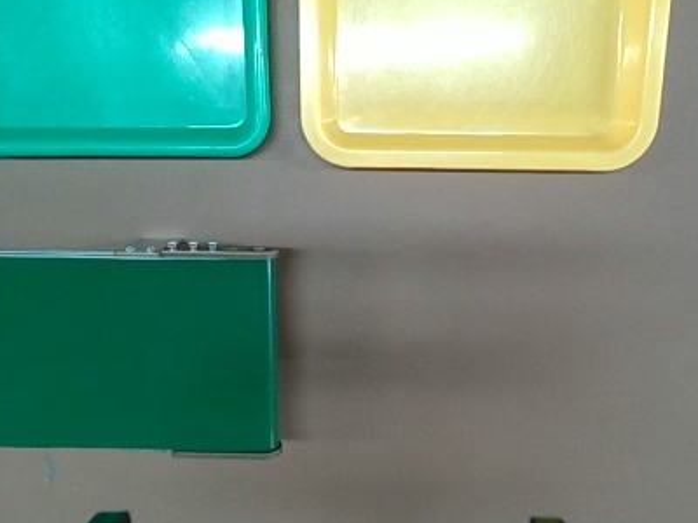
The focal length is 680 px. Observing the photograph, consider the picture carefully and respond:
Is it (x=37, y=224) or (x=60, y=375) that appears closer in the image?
(x=60, y=375)

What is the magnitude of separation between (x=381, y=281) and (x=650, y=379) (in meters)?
0.245

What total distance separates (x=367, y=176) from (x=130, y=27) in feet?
0.696

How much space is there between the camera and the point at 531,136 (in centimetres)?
52.5

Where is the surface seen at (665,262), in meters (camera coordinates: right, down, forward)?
(0.259, 0.001, 0.540)

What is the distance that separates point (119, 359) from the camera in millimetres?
503

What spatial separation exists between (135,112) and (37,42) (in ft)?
0.290

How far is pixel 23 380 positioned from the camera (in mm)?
509

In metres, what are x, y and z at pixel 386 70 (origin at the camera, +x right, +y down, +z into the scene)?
(0.029, -0.146, 0.522)

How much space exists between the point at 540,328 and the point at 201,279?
276 mm

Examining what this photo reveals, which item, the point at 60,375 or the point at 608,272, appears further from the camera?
the point at 608,272

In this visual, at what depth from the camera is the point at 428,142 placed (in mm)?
521

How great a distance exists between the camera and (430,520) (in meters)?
0.594

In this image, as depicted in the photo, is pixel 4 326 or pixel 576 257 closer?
pixel 4 326

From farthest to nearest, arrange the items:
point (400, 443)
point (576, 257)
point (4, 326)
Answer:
point (400, 443), point (576, 257), point (4, 326)

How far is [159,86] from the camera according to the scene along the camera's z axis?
533 millimetres

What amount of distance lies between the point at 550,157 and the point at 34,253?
38.7cm

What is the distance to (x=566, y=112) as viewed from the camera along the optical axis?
521mm

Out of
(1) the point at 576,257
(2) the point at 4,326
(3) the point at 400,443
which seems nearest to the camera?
(2) the point at 4,326

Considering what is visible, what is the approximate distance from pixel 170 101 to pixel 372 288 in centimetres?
21.6

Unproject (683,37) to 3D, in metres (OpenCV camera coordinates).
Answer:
(0.255, -0.171, 0.507)

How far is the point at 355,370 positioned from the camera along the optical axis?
1.872 ft

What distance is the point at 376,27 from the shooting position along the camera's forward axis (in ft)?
1.694
